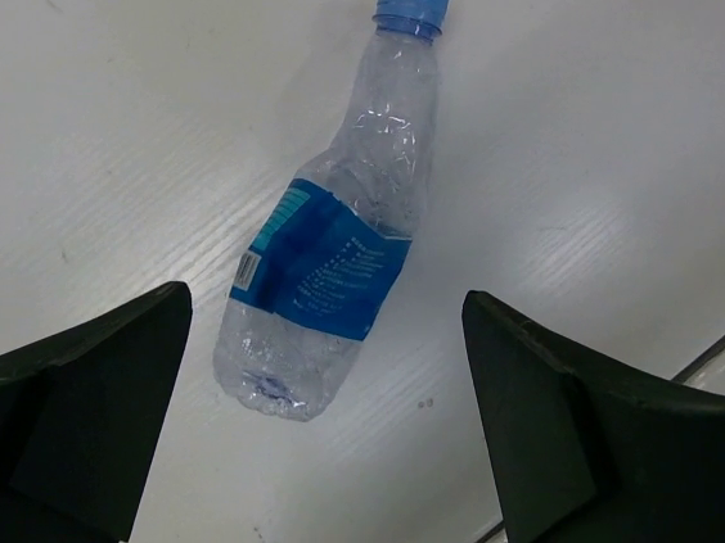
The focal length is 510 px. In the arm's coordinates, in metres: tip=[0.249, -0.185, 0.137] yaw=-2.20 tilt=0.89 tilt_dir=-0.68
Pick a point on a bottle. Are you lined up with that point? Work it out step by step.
Bottle: at (316, 274)
Where the gripper would land if lowered vertically: (319, 278)
Error right in the picture ≈ -0.001 m
Error up in the picture ≈ 0.002 m
Picture right, in the arm's axes = (cos(yaw), sin(yaw)) = (cos(-2.20), sin(-2.20)) = (-0.589, -0.808)
Picture up, in the arm's axes = (-sin(yaw), cos(yaw)) = (0.808, -0.589)
Move = error right * picture right + error up * picture up = -0.001 * (-0.589, -0.808) + 0.002 * (0.808, -0.589) = (0.002, 0.000) m
Goal = tip + move = (0.249, -0.185) + (0.002, 0.000) = (0.251, -0.185) m
Length of the move = sqrt(0.002^2 + 0.000^2) = 0.002 m
Lined up (within 0.02 m)? 0.002 < 0.02, so yes
